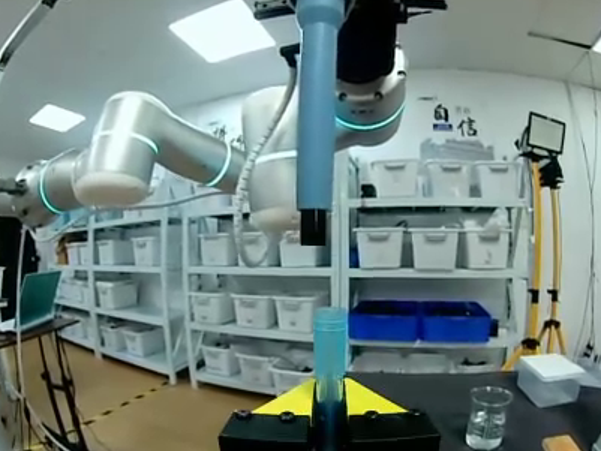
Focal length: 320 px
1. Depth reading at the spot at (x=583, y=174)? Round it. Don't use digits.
one hundred eighty centimetres
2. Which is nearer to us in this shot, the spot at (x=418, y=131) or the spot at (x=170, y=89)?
the spot at (x=418, y=131)
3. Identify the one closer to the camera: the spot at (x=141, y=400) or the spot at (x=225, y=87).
the spot at (x=141, y=400)
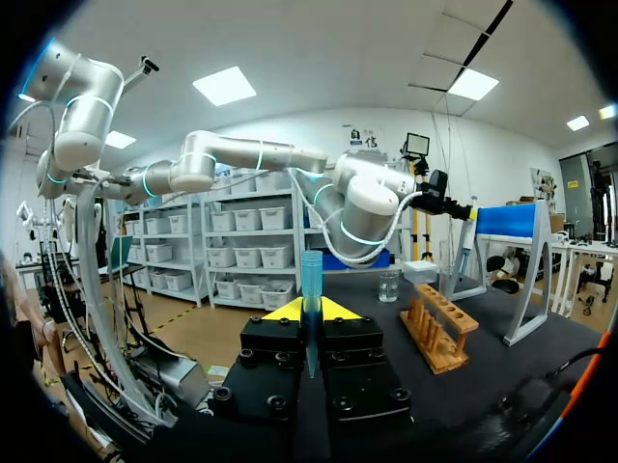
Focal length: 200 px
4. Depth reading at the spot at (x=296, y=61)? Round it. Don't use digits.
one hundred fifty-nine centimetres
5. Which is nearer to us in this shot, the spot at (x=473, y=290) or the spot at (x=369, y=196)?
the spot at (x=369, y=196)
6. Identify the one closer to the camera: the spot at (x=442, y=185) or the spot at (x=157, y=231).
the spot at (x=442, y=185)
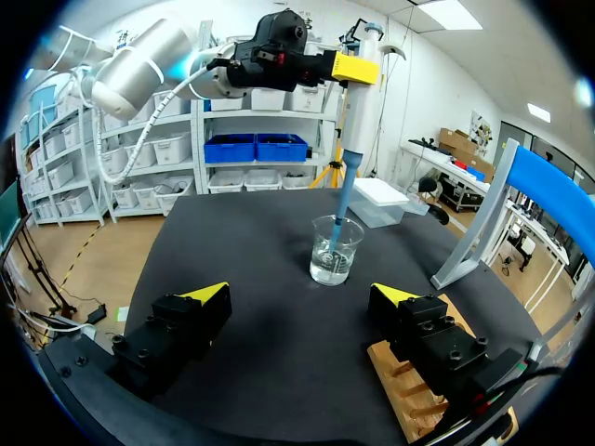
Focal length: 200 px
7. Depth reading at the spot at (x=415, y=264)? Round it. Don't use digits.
thirty-one centimetres
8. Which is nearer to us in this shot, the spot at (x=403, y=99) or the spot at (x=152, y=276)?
the spot at (x=152, y=276)
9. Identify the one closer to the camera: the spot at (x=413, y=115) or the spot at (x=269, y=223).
the spot at (x=269, y=223)
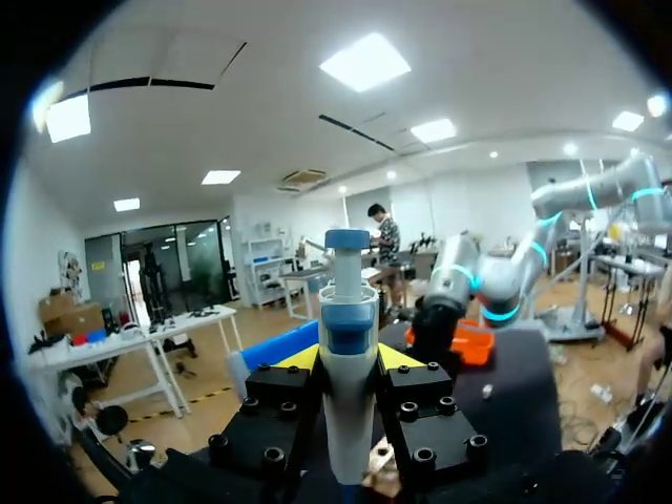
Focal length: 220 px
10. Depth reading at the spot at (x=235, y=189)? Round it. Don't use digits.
four hundred ten centimetres
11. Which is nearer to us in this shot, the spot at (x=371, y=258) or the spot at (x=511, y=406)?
the spot at (x=511, y=406)
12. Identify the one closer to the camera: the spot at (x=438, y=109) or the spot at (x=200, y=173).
the spot at (x=438, y=109)
